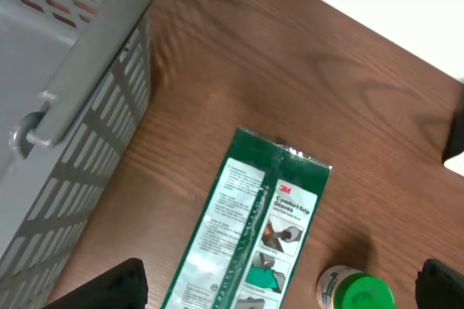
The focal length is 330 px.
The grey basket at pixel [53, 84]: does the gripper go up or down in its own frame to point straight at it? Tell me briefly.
It's up in the gripper's frame.
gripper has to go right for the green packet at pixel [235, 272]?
No.
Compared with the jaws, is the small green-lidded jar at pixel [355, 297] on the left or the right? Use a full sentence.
For alignment with the small green-lidded jar at pixel [355, 297], the direction of travel is right.
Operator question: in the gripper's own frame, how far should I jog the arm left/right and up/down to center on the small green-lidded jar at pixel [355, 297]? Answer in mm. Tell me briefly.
You'd move 82 mm right and 220 mm down.
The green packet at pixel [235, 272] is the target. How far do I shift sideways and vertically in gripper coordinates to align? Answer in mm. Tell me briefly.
You'd move 56 mm left and 223 mm down.
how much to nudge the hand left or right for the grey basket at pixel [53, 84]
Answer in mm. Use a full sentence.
Centering the tool tip on the grey basket at pixel [53, 84] calls for a sideways translation of 95 mm left.
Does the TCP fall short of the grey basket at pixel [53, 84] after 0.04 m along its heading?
Yes.
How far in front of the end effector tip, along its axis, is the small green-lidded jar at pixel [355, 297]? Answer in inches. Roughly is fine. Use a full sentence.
Moving straight along its axis, the tool tip reaches the level of the small green-lidded jar at pixel [355, 297] after 7 in.
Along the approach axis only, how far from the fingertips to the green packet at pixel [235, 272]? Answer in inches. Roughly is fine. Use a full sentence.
For the fingertips to be even with the green packet at pixel [235, 272], the arm must advance 9 in.
